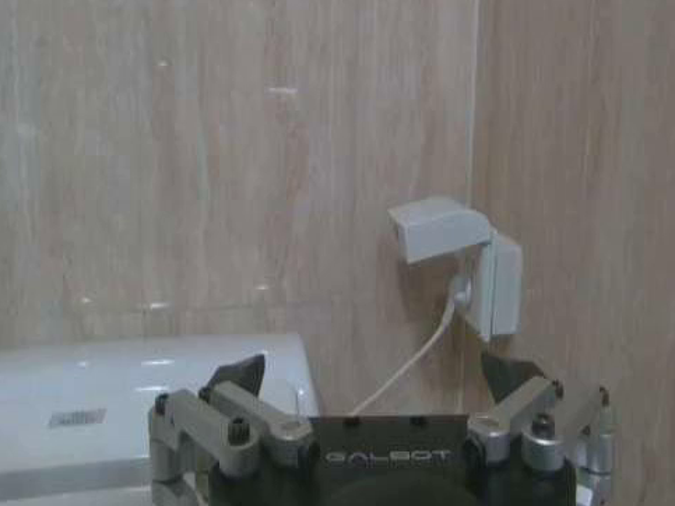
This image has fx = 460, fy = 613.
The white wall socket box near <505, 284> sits 56.0 cm from the camera.
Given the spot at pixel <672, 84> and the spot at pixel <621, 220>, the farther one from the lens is the spot at pixel <621, 220>.
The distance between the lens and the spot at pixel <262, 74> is 61.8 cm.
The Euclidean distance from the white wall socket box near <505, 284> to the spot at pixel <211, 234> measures 39.6 cm.
